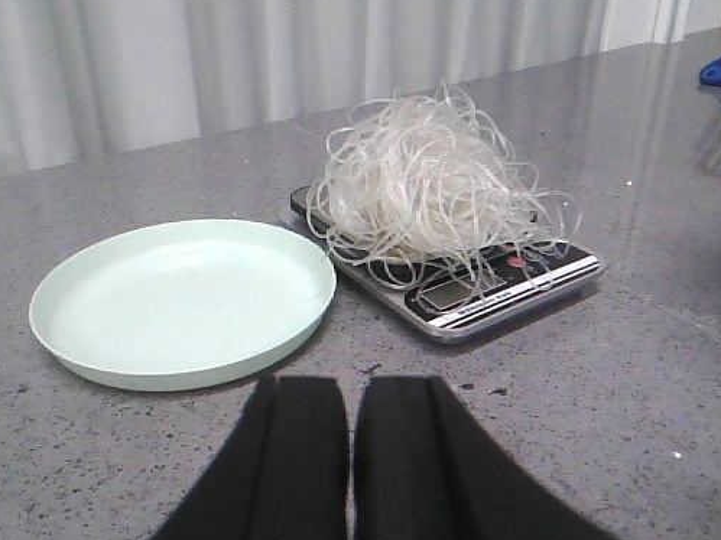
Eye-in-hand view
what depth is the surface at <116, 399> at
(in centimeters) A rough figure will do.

Looks like 38 cm.

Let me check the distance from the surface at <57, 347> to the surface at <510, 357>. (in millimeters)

It comes to 257 mm.

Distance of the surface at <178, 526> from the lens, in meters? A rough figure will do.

I'd estimate 0.08 m.

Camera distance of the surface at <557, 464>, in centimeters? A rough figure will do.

34 cm from the camera.

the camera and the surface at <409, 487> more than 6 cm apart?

Yes

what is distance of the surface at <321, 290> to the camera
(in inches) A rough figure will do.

Maybe 18 in.

